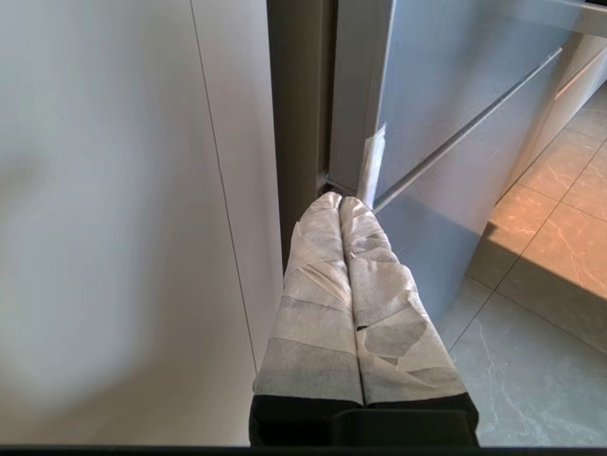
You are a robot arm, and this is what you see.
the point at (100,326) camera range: 33.8 cm
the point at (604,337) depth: 121.1 cm
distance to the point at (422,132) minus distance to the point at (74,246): 16.1 cm
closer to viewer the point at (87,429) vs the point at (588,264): the point at (87,429)
